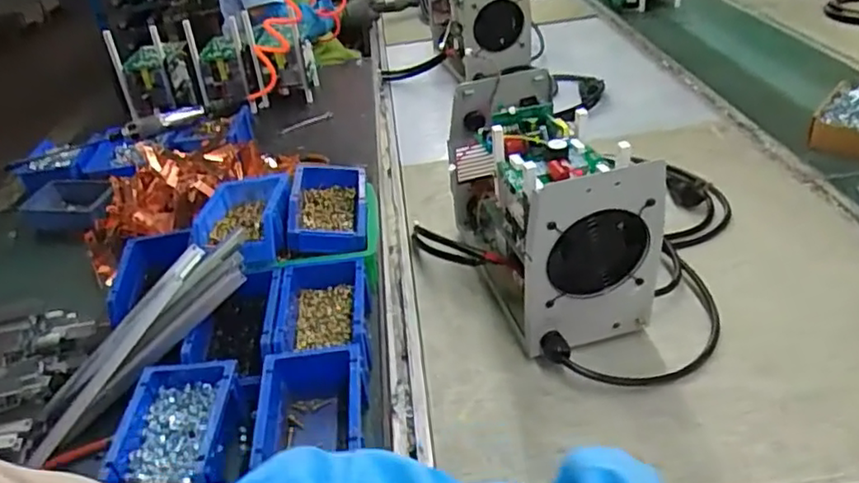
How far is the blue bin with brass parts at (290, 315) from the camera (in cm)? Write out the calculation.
Endpoints: (361, 259), (361, 353)
Physical size ~ 11.0 cm
Apparent size = 353 - 259 = 94 px
Focal length ~ 620 px
Depth = focal length * physical size / apparent size = 620 * 11.0 / 94 = 72.6 cm
